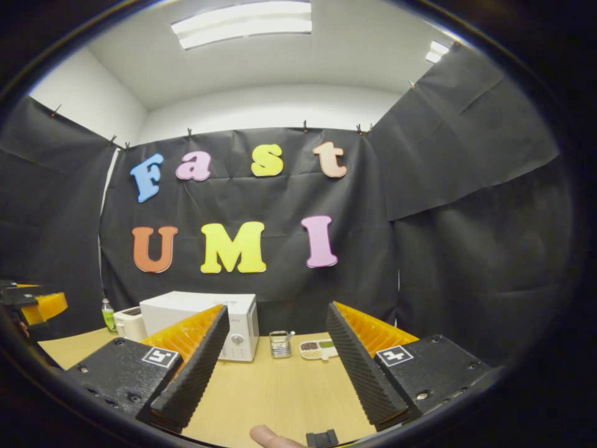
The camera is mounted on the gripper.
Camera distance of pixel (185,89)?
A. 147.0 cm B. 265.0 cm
A. 147.0 cm
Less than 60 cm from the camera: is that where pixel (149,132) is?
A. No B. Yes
A. No
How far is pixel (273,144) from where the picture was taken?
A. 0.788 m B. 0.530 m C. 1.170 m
C. 1.170 m
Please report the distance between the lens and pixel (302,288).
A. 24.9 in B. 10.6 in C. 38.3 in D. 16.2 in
C. 38.3 in
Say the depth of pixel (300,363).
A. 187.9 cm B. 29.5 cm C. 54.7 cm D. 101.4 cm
C. 54.7 cm
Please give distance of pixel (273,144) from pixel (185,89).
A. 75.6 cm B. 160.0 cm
B. 160.0 cm
